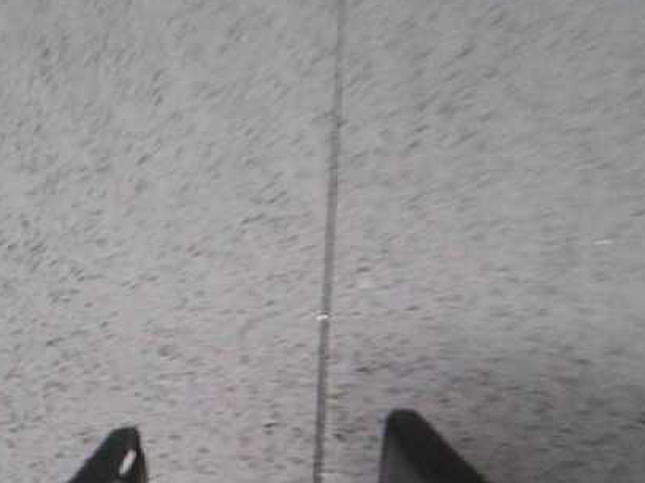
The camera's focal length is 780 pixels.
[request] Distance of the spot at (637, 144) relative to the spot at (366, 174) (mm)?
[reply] 99 mm.
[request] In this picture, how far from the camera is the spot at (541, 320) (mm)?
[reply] 274 mm.
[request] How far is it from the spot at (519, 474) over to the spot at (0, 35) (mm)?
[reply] 275 mm.
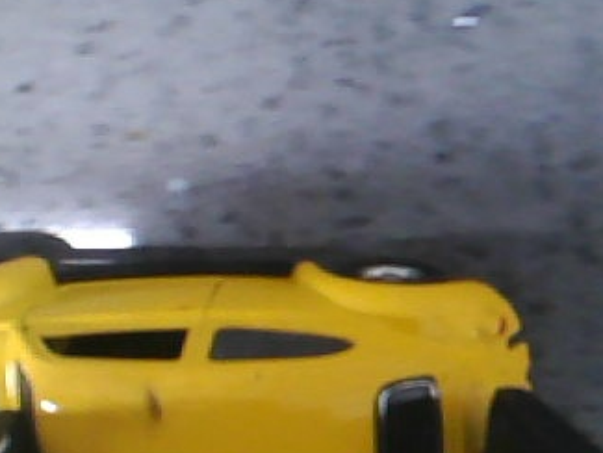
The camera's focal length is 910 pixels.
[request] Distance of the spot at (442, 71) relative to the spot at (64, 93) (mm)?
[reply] 59 mm.
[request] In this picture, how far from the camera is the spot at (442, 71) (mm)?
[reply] 142 mm.
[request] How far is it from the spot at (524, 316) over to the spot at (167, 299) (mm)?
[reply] 60 mm.
